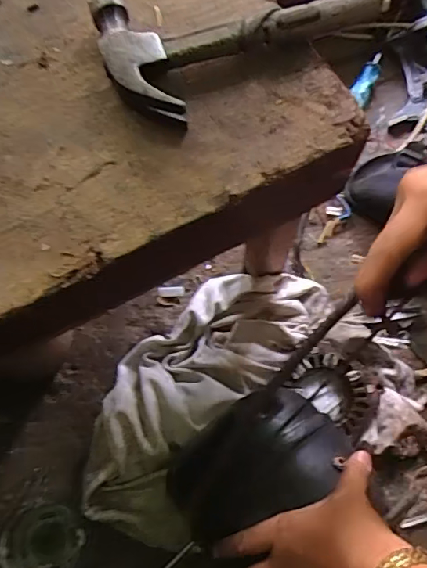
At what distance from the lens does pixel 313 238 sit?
2.156ft

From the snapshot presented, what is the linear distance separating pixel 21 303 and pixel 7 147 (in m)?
0.112

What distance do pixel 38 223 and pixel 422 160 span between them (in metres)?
0.545

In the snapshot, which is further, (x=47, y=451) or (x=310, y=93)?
(x=47, y=451)

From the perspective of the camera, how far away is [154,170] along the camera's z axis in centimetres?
32.0

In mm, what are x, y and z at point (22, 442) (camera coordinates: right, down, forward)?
(-226, 188, 575)

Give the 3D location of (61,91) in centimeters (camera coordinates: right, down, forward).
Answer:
(-10.5, -13.3, 34.1)

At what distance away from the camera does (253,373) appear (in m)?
0.557

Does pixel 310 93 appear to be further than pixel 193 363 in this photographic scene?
No

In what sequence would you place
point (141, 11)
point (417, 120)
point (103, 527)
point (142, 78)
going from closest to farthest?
point (142, 78), point (141, 11), point (103, 527), point (417, 120)

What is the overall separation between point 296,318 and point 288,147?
312 mm

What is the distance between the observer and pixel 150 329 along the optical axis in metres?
0.622

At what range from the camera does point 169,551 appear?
1.750ft

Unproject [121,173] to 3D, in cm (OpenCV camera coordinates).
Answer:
(-5.9, -7.2, 31.8)

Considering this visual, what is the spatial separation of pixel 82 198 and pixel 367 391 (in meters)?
0.392

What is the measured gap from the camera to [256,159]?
12.67 inches

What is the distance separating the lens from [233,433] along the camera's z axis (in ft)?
1.399

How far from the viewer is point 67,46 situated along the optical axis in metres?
0.353

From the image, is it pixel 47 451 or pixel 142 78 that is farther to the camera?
pixel 47 451

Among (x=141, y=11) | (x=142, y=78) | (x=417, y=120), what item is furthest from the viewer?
(x=417, y=120)

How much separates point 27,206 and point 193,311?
0.295 metres

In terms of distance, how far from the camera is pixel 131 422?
53.4 cm

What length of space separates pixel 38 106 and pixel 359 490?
1.211 feet
